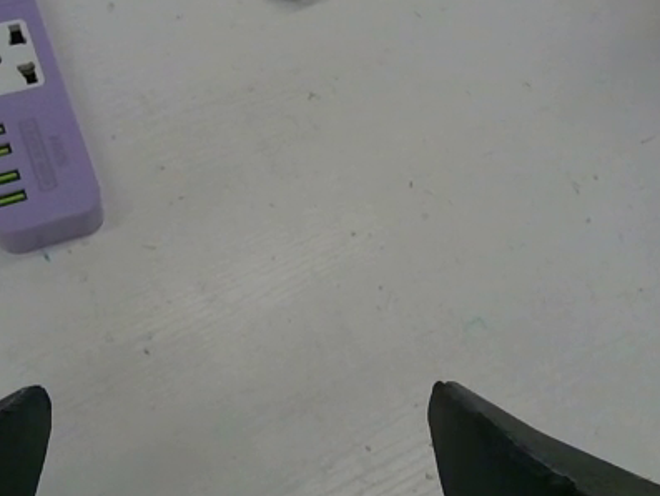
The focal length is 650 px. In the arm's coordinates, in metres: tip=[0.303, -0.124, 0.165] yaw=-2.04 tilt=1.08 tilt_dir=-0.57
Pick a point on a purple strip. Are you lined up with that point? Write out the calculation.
Purple strip: at (0, 64)
Going straight down, the gripper lands at: (193, 414)
Gap right in the picture ≈ -0.091 m
Gap up in the picture ≈ 0.149 m
Picture right, in the arm's axes = (cos(yaw), sin(yaw)) = (cos(-2.04), sin(-2.04)) = (-0.452, -0.892)
Picture up, in the arm's axes = (-sin(yaw), cos(yaw)) = (0.892, -0.452)
Move = gap right × picture right + gap up × picture up = -0.091 × (-0.452, -0.892) + 0.149 × (0.892, -0.452) = (0.174, 0.014) m
Target = tip + move = (0.303, -0.124) + (0.174, 0.014) = (0.477, -0.110) m
Length of the move = √(0.174² + 0.014²) = 0.175 m
Lined up (within 0.02 m)? 0.175 ≥ 0.02, so no
